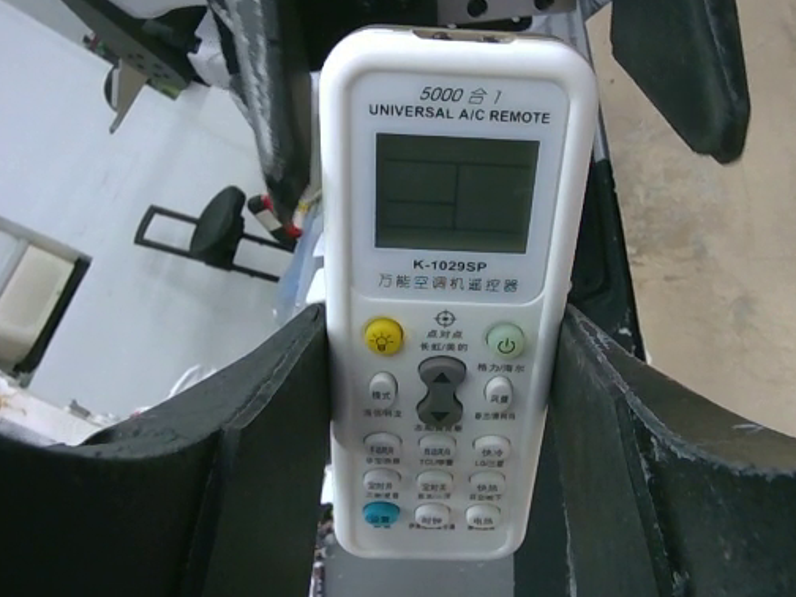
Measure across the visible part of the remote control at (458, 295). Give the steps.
Physical size: about 4.8 cm
Endpoints: (325, 293), (566, 297)
Size in pixels = sqrt((566 - 325)^2 + (297 - 293)^2) = 241 px
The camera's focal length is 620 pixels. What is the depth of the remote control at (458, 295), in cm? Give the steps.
Distance = focal length * physical size / size in pixels = 620 * 4.8 / 241 = 12.3 cm
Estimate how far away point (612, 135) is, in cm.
54.7
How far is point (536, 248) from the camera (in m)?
0.119
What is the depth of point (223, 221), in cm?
214.2
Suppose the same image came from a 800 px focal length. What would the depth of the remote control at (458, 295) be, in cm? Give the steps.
Distance = focal length * physical size / size in pixels = 800 * 4.8 / 241 = 15.9 cm
